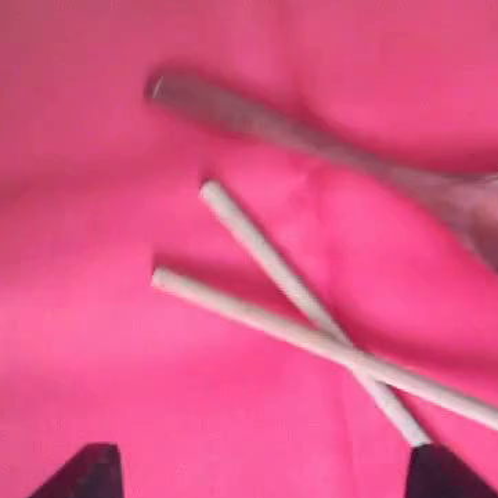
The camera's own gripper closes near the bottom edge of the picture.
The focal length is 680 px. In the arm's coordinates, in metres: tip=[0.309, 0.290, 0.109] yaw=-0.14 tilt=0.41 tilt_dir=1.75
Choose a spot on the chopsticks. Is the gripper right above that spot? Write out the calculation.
Chopsticks: pixel (353, 360)
Where the gripper would land: (306, 411)
Error right in the picture: about 0.017 m
Error up in the picture: about 0.018 m
Picture right, in the arm's axes = (cos(yaw), sin(yaw)) = (cos(-0.14), sin(-0.14)) = (0.990, -0.140)
Picture up, in the arm's axes = (-sin(yaw), cos(yaw)) = (0.140, 0.990)
Move = error right * picture right + error up * picture up = 0.017 * (0.990, -0.140) + 0.018 * (0.140, 0.990) = (0.019, 0.015) m
Target = tip + move = (0.309, 0.290) + (0.019, 0.015) = (0.328, 0.305) m
Distance to move = sqrt(0.019^2 + 0.015^2) = 0.024 m
Lined up (within 0.02 m)? 0.024 >= 0.02, so no
